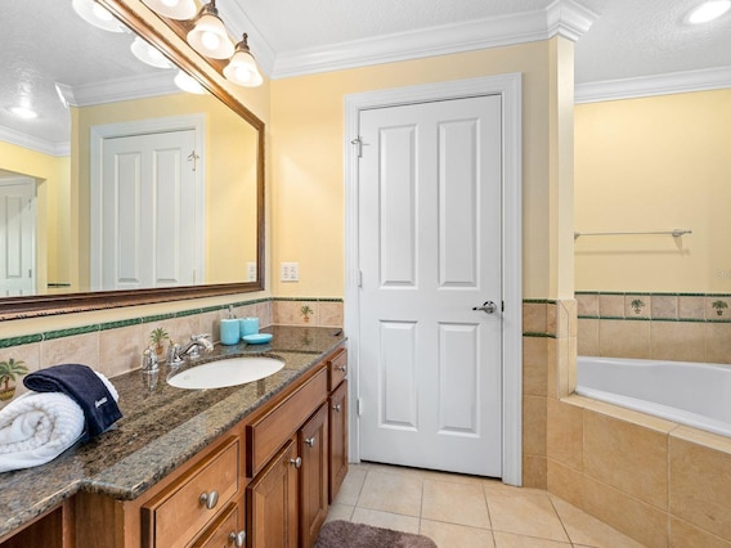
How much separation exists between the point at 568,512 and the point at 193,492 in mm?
1777

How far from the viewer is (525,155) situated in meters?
1.86

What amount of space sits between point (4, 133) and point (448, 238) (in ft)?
5.74

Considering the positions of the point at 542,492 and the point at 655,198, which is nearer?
the point at 542,492

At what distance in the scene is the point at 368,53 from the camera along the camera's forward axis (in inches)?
79.7

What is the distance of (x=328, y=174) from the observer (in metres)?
2.10

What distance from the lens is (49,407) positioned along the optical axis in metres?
0.63

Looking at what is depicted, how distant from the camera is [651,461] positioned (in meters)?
1.51

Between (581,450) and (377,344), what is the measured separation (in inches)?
43.3

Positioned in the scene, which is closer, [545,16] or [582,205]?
[545,16]

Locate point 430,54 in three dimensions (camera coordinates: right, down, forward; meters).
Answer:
(0.35, -1.20, 1.97)

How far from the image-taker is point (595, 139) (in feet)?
8.33

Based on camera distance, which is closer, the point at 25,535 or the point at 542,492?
the point at 25,535

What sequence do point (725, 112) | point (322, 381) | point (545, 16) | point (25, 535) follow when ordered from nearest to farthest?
point (25, 535) < point (322, 381) < point (545, 16) < point (725, 112)

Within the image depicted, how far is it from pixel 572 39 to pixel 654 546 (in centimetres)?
234

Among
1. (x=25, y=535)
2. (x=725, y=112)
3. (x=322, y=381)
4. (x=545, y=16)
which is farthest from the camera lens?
(x=725, y=112)

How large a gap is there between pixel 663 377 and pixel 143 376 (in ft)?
9.48

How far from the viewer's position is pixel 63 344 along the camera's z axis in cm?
99

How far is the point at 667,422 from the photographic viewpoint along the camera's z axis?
1535 millimetres

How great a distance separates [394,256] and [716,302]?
2143 mm

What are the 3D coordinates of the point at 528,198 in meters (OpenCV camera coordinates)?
(0.83, -0.39, 1.86)

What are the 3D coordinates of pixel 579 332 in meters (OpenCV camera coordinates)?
(1.51, 0.41, 2.58)

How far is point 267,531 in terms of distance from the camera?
1019 millimetres
